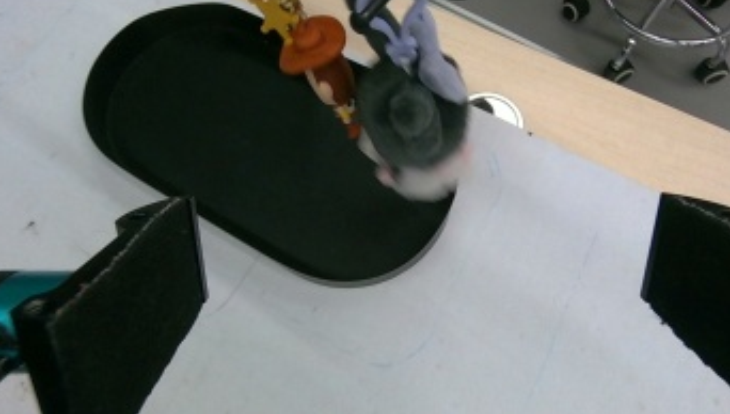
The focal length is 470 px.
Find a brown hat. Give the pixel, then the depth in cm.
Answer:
(321,56), 25.4 cm

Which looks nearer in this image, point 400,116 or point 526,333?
point 400,116

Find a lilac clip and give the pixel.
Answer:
(406,3)

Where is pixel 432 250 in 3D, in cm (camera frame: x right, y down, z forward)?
(4.7, 3.0, 32.5)

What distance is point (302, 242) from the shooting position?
331mm

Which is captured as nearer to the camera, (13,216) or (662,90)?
(13,216)

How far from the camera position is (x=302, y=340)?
312 millimetres

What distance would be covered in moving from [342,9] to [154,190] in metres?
0.221

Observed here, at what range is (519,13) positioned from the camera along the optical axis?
1.149m

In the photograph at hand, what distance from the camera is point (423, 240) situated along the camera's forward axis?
32.5 centimetres

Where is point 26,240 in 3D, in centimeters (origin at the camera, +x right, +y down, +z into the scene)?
(-25.0, 2.4, 34.6)

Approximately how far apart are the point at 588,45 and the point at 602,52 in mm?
38

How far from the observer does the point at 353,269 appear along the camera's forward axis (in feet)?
1.054

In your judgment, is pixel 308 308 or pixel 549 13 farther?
pixel 549 13

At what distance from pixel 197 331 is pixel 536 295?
0.230 metres

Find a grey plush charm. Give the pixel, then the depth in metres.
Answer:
(413, 120), 0.226 metres

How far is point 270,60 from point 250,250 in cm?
15.9

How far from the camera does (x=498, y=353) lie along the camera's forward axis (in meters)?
0.301

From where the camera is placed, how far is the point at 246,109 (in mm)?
369

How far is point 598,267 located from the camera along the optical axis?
31.4 cm
